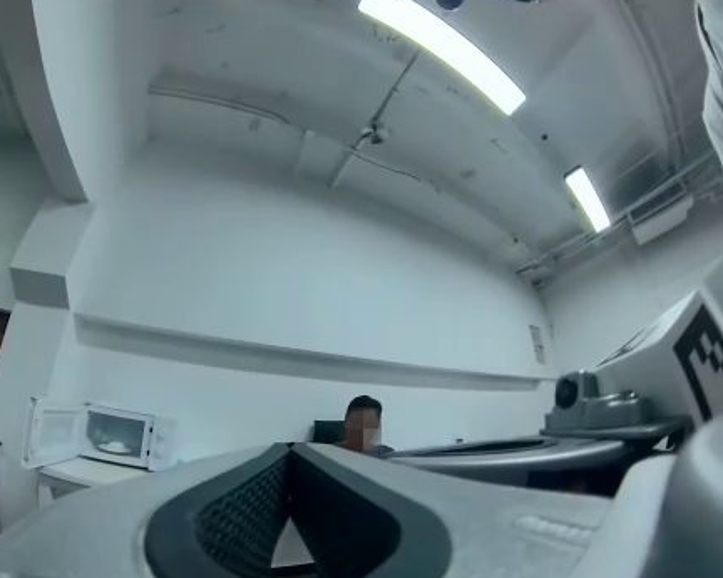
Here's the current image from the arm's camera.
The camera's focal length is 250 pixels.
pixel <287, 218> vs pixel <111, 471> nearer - pixel <111, 471>
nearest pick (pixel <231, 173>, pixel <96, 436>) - pixel <96, 436>
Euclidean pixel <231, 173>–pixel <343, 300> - 1.40m
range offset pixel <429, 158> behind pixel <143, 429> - 1.78m
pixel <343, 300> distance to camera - 1.87m
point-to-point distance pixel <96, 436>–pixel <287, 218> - 1.91m
